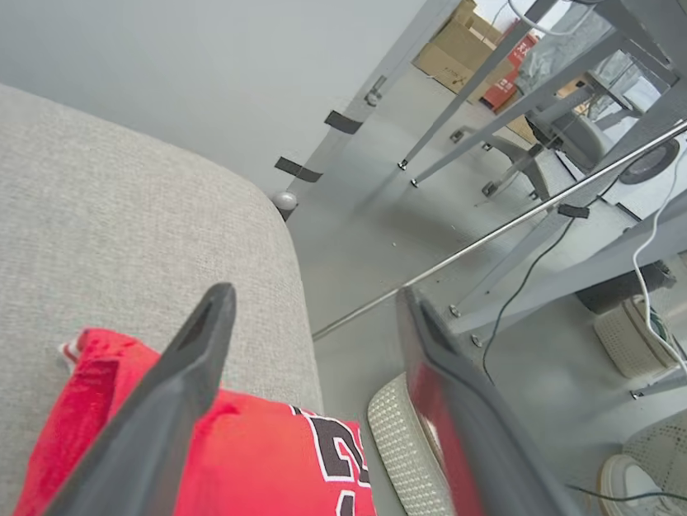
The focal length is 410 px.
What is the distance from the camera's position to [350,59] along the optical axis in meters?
0.457

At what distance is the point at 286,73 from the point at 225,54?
70 millimetres

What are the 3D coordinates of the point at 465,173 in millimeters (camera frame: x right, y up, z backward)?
(616, 428, -2144)

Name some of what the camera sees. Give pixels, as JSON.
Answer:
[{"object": "garment", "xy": [269, 476]}]

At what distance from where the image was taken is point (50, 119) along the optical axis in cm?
27.1

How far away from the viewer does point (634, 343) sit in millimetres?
1662

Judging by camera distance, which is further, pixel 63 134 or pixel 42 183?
pixel 63 134

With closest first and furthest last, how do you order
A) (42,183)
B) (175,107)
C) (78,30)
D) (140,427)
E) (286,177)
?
(140,427) → (42,183) → (78,30) → (175,107) → (286,177)

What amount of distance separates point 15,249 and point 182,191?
13.4 cm

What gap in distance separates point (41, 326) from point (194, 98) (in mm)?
359

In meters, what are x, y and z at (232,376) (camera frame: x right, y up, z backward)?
(-0.070, -0.075, -0.250)

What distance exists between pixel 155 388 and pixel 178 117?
1.606ft

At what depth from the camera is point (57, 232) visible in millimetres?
222

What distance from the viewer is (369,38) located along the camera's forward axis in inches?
17.33

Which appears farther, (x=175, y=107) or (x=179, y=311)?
(x=175, y=107)

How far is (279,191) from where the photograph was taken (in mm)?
603

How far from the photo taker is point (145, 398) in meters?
0.067

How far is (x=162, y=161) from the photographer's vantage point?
32.6cm
